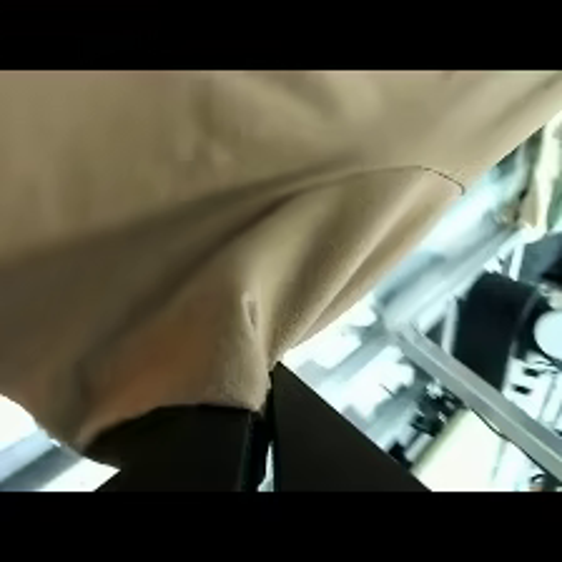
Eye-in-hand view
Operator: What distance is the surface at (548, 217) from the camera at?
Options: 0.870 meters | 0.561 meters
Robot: 0.870 meters
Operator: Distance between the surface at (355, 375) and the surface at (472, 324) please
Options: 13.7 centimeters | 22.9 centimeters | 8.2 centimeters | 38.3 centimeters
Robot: 22.9 centimeters
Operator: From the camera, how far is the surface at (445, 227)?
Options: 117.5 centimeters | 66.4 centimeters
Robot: 66.4 centimeters
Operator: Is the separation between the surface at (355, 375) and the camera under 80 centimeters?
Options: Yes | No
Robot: Yes
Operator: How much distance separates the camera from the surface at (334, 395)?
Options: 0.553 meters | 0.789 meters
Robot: 0.553 meters
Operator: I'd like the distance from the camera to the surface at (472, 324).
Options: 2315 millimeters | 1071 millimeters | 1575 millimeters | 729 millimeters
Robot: 729 millimeters
